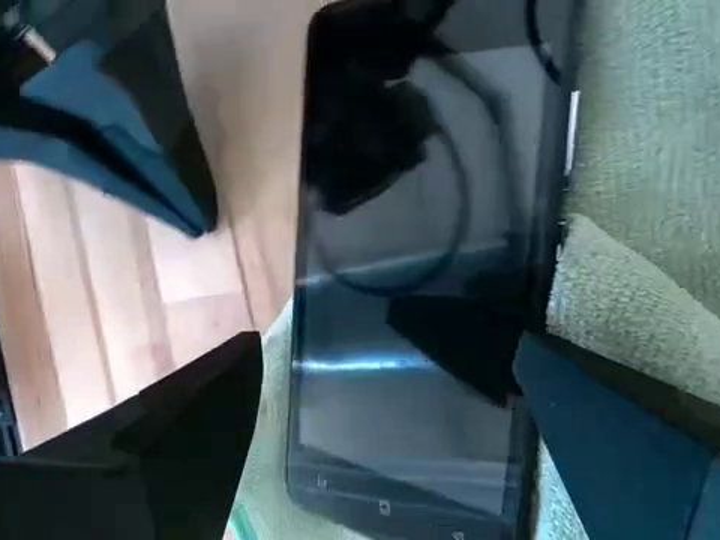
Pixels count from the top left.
Query: Let me know whether point x=411, y=71 is farther from the camera than 0.064 m. (yes/no)
Result: Yes.
Query: distance camera point x=617, y=513
Result: Looks like 0.07 m.
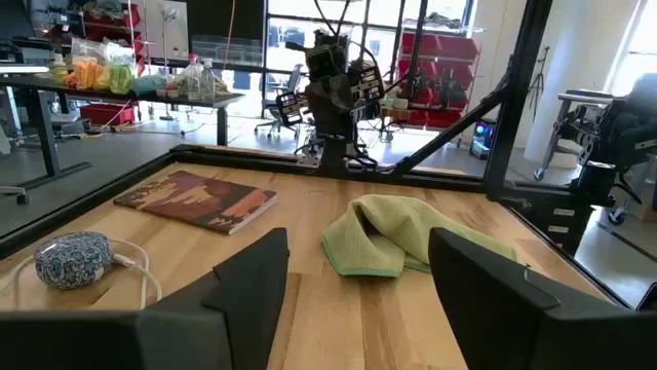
Query: Let me know whether point x=340, y=90 is farther from the camera than 0.4 m. (yes/no)
Result: Yes.
Query: distance camera point x=317, y=143
Result: Looks like 0.76 m.
